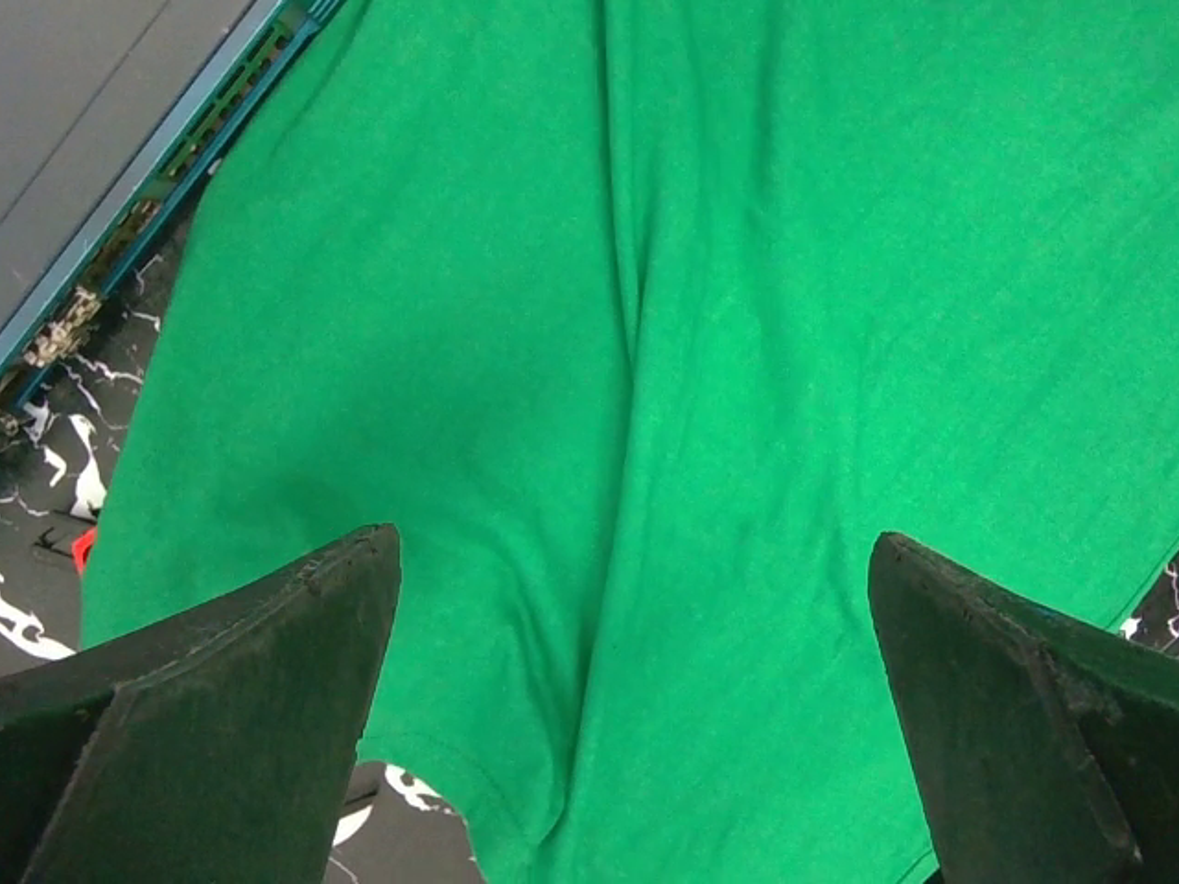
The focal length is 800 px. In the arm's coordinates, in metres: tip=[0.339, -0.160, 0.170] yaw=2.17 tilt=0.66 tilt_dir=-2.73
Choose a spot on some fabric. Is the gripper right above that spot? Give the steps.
Fabric: at (688, 290)
Spot straight below the gripper: (577, 408)
Offset right in the picture ~ 0.040 m
Offset up in the picture ~ 0.042 m
Picture right, in the arm's axes = (cos(yaw), sin(yaw)) = (cos(2.17), sin(2.17)) = (-0.564, 0.826)
Picture up, in the arm's axes = (-sin(yaw), cos(yaw)) = (-0.826, -0.564)
Move = offset right * picture right + offset up * picture up = 0.040 * (-0.564, 0.826) + 0.042 * (-0.826, -0.564) = (-0.057, 0.009) m
Goal = tip + move = (0.339, -0.160) + (-0.057, 0.009) = (0.282, -0.151) m
Distance to move = sqrt((-0.057)**2 + 0.009**2) = 0.058 m
Lined up (within 0.02 m)? 0.058 >= 0.02, so no
